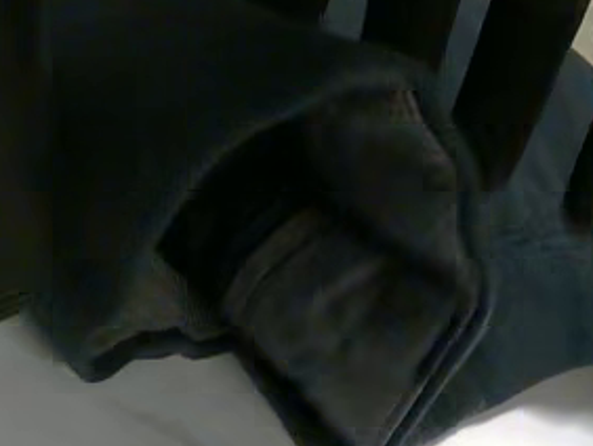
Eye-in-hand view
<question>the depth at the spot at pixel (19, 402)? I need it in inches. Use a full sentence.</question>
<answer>The camera is separated from the spot at pixel (19, 402) by 4.6 in.</answer>
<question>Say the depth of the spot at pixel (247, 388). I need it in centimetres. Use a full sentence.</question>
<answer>The z-distance from the camera to the spot at pixel (247, 388) is 15.1 cm.</answer>
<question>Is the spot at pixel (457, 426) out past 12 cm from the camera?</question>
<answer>Yes</answer>
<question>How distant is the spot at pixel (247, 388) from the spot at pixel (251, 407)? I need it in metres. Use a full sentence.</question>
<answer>The real-world distance between the spot at pixel (251, 407) and the spot at pixel (247, 388) is approximately 0.004 m.</answer>
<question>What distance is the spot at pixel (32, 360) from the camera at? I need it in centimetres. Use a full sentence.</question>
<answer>The camera is separated from the spot at pixel (32, 360) by 12.4 cm.</answer>
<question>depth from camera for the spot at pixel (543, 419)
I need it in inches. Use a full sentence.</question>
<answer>Along the camera's viewing axis, the spot at pixel (543, 419) is 8.8 in out.</answer>
